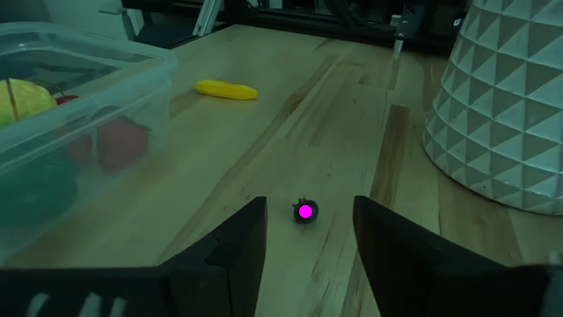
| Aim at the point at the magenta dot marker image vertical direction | Down. |
